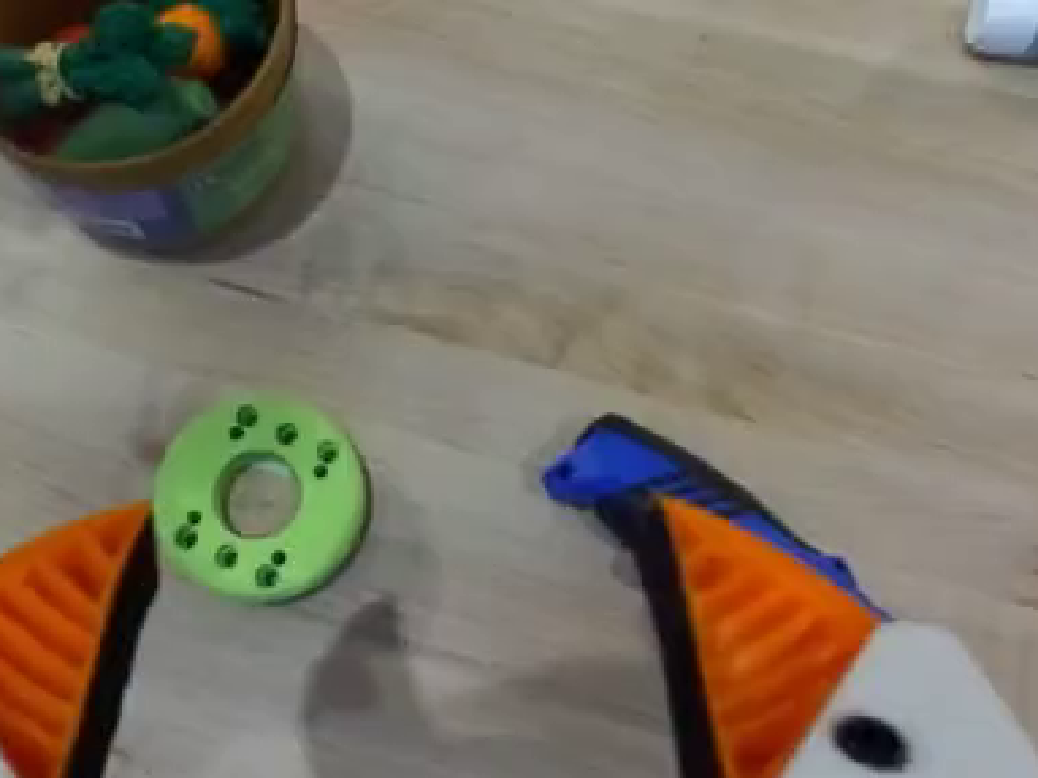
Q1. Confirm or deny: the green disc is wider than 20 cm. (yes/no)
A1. No.

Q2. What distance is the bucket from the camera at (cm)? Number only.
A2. 39.6

